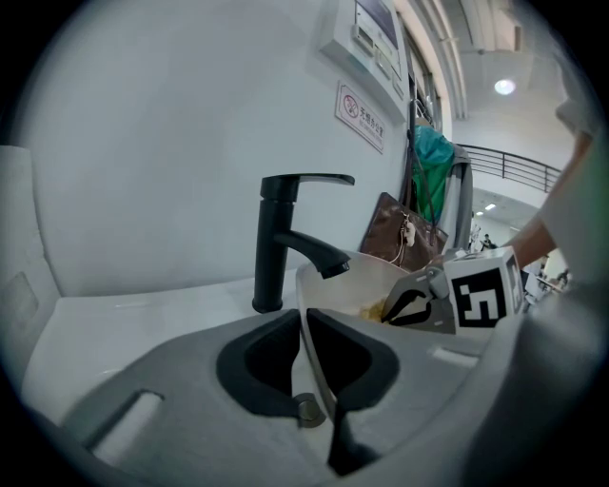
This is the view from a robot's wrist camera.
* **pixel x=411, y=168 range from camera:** 45.9 centimetres
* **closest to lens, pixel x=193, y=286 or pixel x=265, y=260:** pixel x=265, y=260
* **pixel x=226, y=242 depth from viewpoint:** 22.3 centimetres
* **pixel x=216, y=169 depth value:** 18.0 centimetres
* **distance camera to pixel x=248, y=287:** 22.8 centimetres
